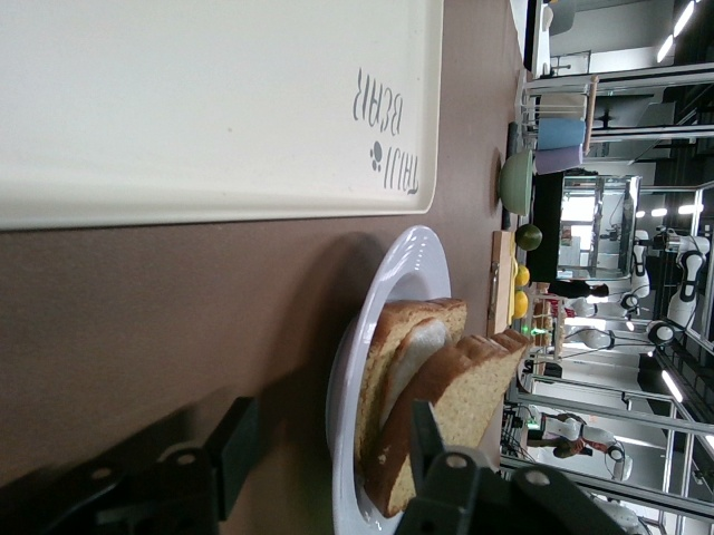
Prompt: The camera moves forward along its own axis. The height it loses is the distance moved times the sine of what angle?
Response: 24°

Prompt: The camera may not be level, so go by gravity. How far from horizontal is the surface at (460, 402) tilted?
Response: 24°

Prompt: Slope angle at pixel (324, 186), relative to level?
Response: 0°

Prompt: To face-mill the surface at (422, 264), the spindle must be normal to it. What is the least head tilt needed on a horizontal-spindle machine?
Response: 71°

